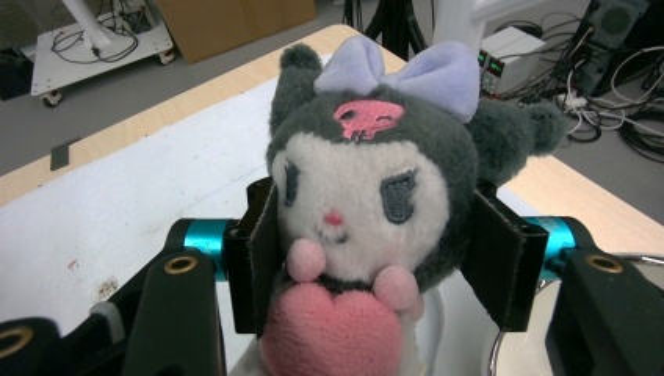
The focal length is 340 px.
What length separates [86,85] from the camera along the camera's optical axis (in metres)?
1.72

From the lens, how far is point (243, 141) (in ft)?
1.24

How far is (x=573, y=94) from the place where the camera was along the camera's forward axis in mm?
1197

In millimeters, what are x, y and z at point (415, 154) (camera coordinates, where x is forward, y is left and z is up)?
(72, -18, 7)

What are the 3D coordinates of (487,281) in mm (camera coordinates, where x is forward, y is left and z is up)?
(80, -37, -22)

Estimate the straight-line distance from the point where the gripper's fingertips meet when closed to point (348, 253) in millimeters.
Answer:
37

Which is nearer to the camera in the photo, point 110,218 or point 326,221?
point 326,221

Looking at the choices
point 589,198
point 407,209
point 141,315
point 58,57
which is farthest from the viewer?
point 58,57

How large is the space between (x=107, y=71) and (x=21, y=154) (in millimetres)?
516

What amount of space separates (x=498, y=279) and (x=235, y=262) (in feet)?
0.19

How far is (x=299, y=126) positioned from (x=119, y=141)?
0.44 metres

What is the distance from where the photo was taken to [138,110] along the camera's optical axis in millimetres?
1535

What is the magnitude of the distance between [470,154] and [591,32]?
139.6 cm

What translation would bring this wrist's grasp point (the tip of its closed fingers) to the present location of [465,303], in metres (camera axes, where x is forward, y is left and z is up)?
(0.117, -0.082, -0.072)

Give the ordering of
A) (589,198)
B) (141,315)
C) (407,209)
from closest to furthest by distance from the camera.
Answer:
(141,315) → (407,209) → (589,198)

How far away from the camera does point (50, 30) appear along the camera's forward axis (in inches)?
79.59

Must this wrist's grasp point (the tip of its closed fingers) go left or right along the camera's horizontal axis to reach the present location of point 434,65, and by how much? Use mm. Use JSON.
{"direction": "right", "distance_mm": 17}

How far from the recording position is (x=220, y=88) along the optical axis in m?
0.47

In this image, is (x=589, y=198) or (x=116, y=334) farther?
(x=589, y=198)

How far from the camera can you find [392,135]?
0.07 meters

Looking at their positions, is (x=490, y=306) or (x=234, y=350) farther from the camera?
(x=234, y=350)

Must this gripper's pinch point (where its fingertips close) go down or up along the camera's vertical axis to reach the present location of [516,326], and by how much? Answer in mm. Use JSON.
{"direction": "down", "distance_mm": 24}

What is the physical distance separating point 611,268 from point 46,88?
2113 millimetres

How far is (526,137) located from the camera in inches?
3.40

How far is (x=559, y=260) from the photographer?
0.07 meters

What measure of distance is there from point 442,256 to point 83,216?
0.38m

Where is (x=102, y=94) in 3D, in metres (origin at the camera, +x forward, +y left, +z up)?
(1.647, 1.117, 0.452)
